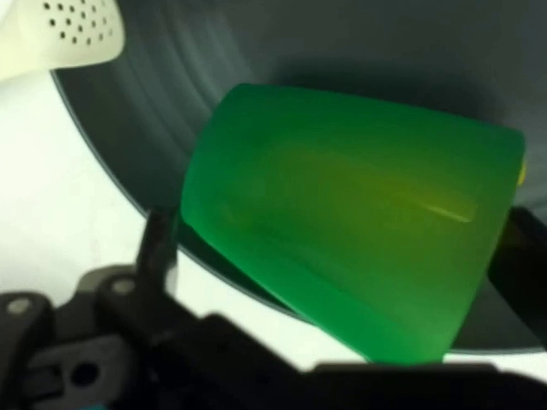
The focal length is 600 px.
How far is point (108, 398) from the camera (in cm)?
11.7
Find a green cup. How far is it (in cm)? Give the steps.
Location: (349, 189)
Edges: (190, 166), (489, 259)
Apparent span = sqrt((489 - 190)^2 + (259 - 166)^2) = 313 px
Physical span: about 8.4 cm
Depth = focal length * physical span / apparent span = 600 * 8.4 / 313 = 16.1 cm
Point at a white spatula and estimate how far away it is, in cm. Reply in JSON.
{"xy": [60, 31], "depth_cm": 17.7}
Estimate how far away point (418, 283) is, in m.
0.146
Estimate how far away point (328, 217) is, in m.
0.156
